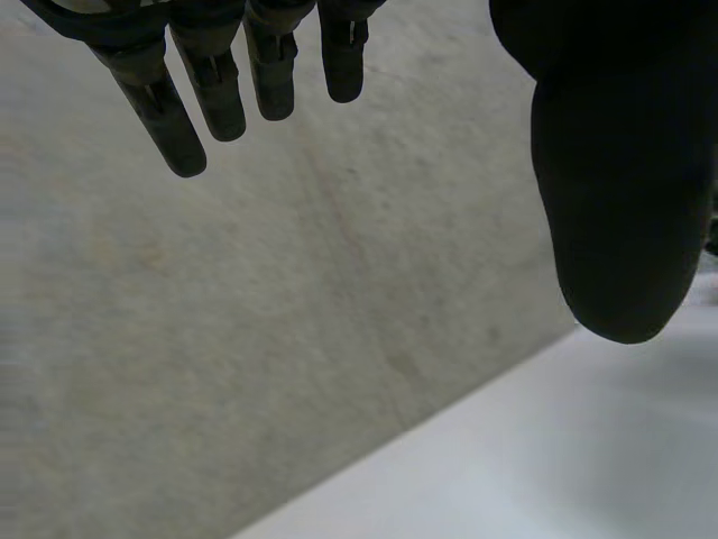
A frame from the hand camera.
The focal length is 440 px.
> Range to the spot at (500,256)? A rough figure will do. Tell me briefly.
In camera coordinates, the spot at (500,256) has a depth of 80 cm.
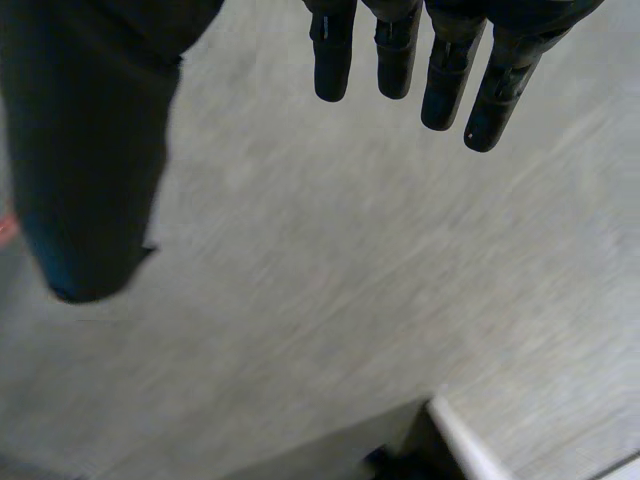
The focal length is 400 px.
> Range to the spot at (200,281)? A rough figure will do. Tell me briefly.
In camera coordinates, the spot at (200,281) has a depth of 71 cm.
